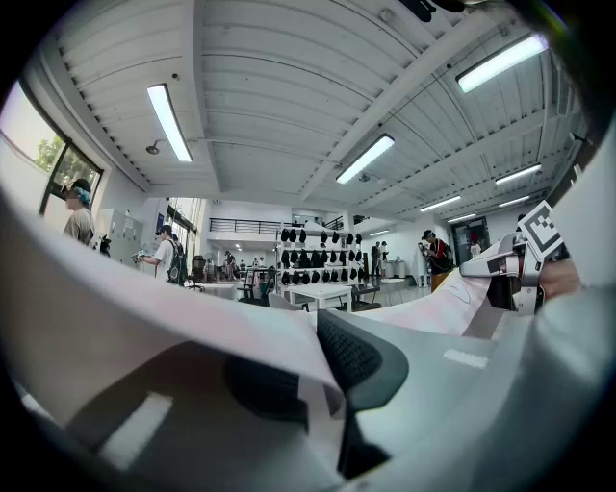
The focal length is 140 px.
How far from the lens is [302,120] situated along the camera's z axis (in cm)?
149.6

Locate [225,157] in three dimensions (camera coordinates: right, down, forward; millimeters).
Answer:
(-1379, -1416, 1995)

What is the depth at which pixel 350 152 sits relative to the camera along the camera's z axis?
207.4 cm

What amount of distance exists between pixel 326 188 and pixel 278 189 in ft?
3.672

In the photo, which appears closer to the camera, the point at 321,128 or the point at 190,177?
the point at 321,128

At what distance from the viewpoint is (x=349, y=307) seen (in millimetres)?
1805

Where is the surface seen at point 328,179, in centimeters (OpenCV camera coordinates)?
(40.5, -132.2, 285.7)

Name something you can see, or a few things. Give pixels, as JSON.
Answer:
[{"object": "cloth", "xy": [143, 308]}]

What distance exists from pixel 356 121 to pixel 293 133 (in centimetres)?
85.3

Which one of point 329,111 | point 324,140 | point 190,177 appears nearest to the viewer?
point 329,111

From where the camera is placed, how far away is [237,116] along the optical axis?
131.8 centimetres

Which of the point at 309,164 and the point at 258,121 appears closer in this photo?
the point at 258,121

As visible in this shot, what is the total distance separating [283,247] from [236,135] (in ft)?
6.439

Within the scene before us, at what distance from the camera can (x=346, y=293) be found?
1.831 metres

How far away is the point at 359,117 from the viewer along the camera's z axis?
55.89 inches

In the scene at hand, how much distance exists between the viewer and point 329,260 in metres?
3.090

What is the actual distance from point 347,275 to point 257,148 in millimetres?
2979

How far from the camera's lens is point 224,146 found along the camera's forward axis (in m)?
1.768
